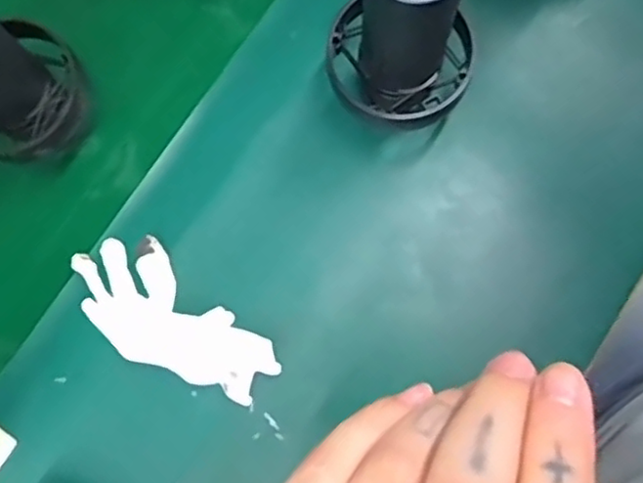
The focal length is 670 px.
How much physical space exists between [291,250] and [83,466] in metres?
0.21

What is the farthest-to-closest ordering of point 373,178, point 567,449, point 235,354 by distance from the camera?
point 373,178, point 235,354, point 567,449

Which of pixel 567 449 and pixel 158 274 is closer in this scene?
pixel 567 449

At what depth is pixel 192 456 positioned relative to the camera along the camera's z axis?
1.522ft

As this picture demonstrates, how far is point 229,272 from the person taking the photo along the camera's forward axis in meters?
0.49

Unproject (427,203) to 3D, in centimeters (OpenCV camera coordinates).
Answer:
(7.9, -2.8, 49.5)

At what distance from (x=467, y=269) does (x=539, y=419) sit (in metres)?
0.33

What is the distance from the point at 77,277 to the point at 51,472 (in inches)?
5.49

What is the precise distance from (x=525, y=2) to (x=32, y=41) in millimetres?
372

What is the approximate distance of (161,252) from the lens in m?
0.49

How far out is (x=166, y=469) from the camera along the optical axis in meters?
0.47

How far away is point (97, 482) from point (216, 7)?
41.7cm

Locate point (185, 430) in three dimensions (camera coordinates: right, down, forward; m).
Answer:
(-0.096, 0.133, 0.469)

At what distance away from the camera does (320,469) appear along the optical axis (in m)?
0.17

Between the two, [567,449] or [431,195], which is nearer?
[567,449]

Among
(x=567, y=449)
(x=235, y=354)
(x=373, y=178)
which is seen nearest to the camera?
(x=567, y=449)

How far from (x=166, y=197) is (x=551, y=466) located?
401 mm

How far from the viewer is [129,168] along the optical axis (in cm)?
61.0

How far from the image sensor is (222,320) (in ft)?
1.53

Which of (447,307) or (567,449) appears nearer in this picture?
(567,449)

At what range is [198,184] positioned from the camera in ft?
1.66

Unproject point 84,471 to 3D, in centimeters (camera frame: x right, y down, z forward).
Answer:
(-16.8, 16.3, 47.2)

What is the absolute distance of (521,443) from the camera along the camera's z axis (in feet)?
0.48
